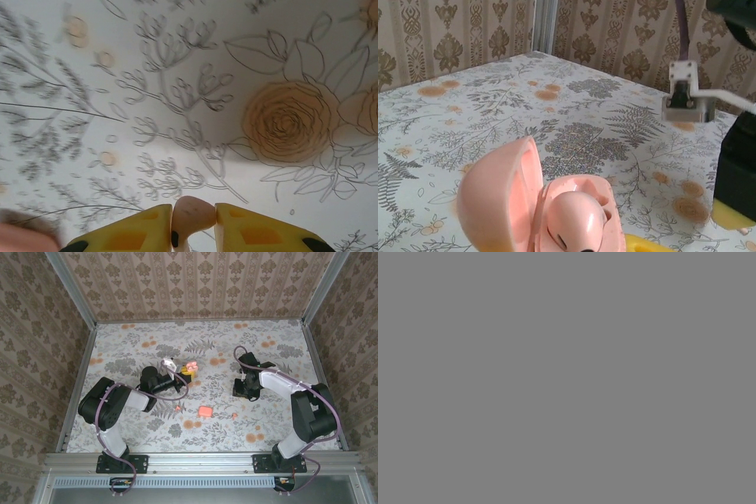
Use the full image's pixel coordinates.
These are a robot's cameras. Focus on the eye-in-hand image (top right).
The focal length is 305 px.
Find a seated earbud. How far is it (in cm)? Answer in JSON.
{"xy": [575, 232], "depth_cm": 6.2}
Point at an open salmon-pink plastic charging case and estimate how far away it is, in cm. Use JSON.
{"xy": [534, 221], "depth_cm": 7.5}
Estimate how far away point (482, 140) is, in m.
0.38
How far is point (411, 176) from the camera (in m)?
0.30
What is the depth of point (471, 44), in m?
0.61
